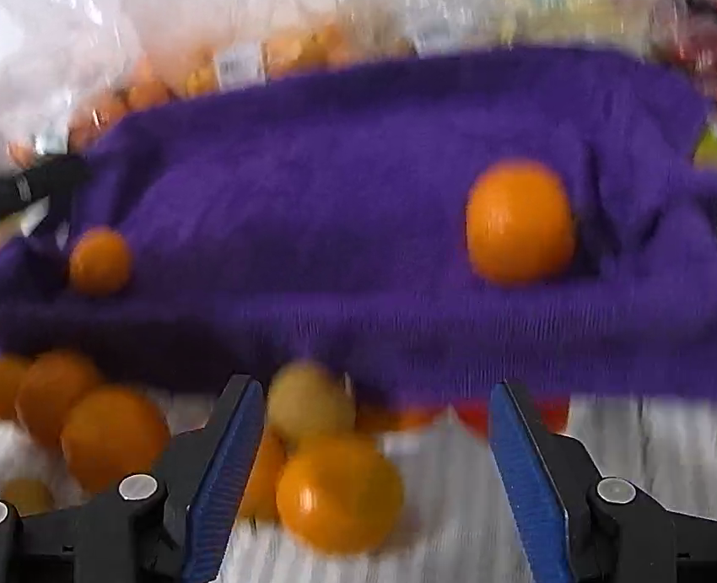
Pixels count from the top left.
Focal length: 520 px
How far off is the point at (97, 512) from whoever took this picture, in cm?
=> 6.9
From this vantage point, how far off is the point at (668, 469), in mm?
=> 128
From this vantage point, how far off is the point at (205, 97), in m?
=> 0.335
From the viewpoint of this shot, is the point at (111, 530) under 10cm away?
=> yes
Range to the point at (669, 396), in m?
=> 0.140
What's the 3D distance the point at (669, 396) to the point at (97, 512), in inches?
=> 6.1
